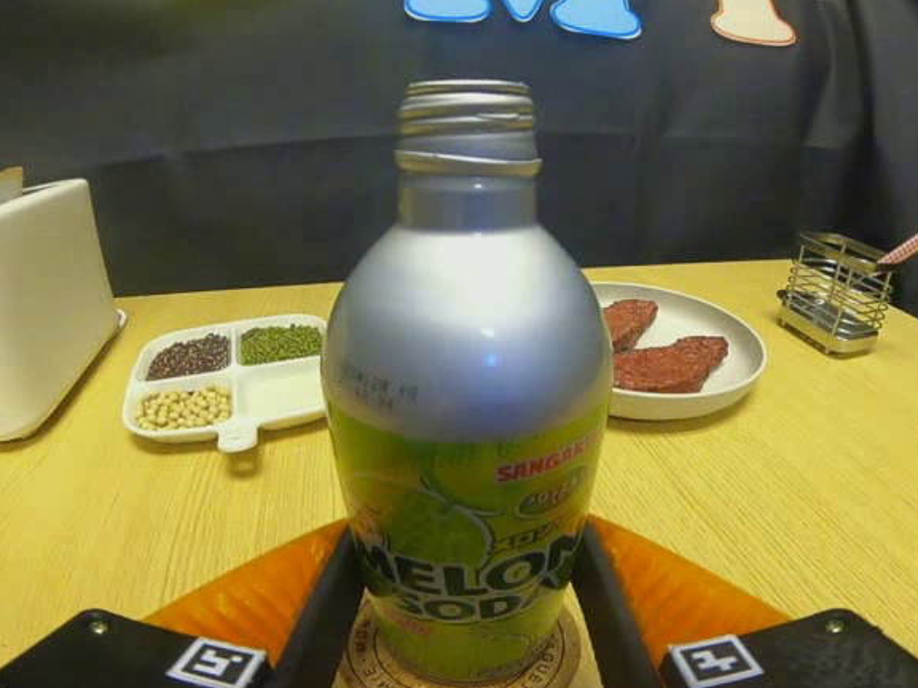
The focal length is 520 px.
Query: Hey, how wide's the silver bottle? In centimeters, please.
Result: 5.3 cm
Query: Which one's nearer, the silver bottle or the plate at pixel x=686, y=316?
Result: That's the silver bottle.
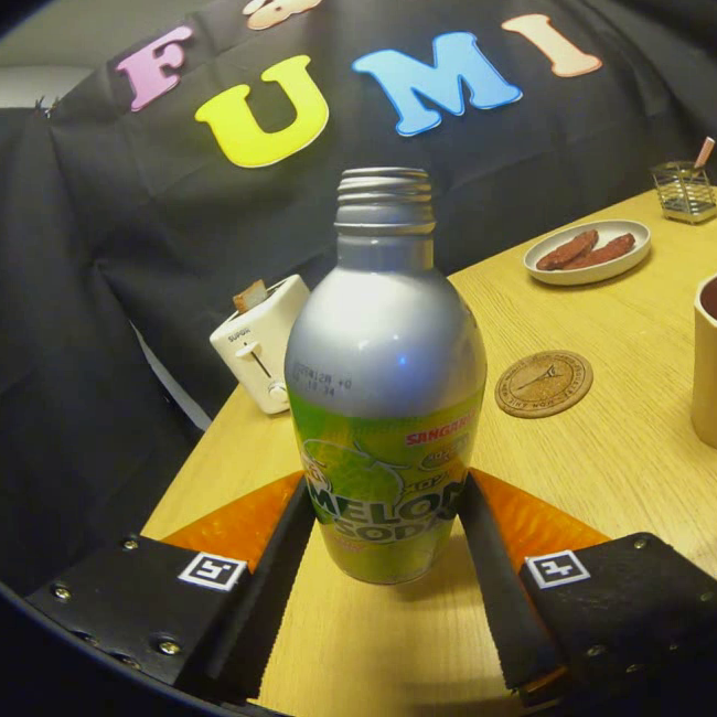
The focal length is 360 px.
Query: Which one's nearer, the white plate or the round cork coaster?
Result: That's the round cork coaster.
